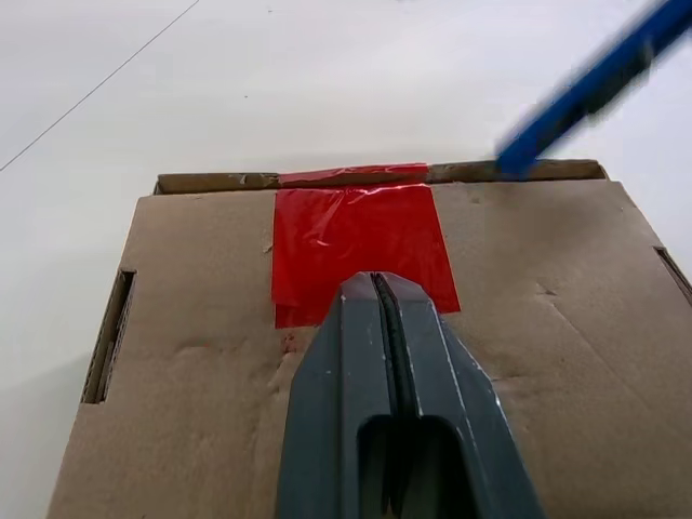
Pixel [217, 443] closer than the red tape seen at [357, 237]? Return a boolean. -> True
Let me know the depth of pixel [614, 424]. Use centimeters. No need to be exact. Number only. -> 9
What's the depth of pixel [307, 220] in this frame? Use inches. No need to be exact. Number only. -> 5
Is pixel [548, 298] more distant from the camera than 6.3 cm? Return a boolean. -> True
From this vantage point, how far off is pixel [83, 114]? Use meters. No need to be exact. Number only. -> 0.26
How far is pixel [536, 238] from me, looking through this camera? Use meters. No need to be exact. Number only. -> 0.12
